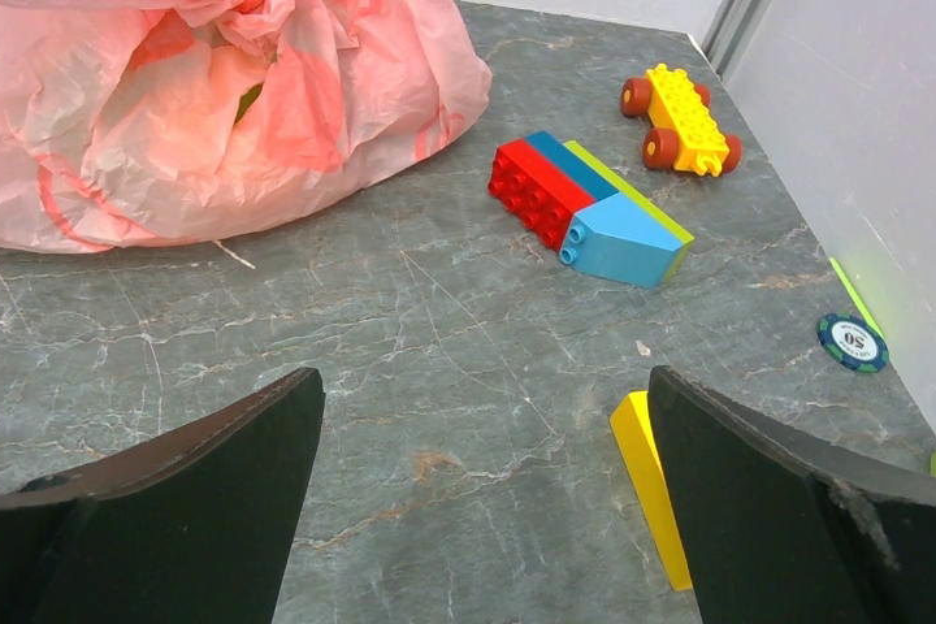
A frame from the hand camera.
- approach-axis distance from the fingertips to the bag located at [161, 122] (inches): 5.1
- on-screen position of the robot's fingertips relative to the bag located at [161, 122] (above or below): below
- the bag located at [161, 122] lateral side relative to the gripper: left
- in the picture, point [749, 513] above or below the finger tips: below
